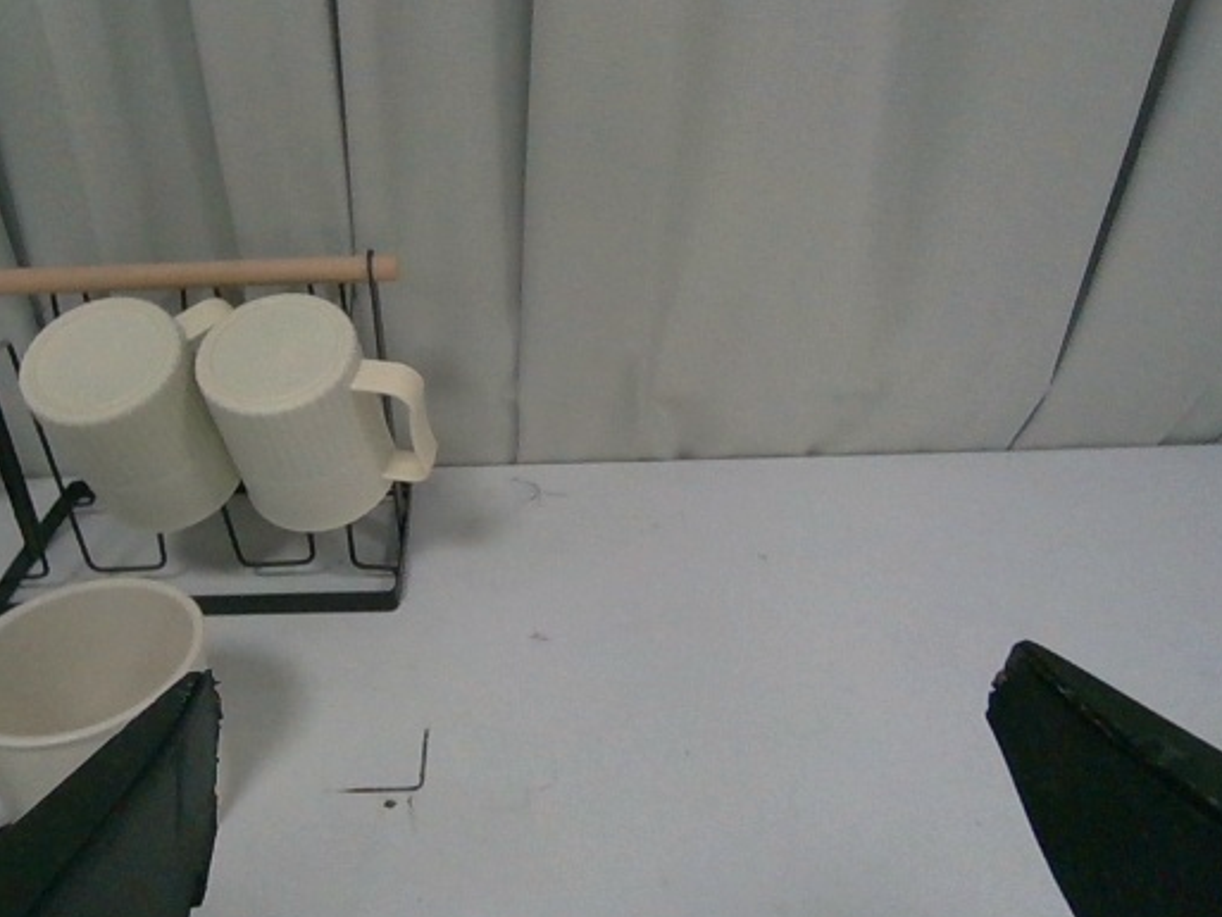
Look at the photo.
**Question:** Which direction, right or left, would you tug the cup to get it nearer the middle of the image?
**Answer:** right

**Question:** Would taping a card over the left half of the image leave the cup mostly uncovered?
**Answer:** no

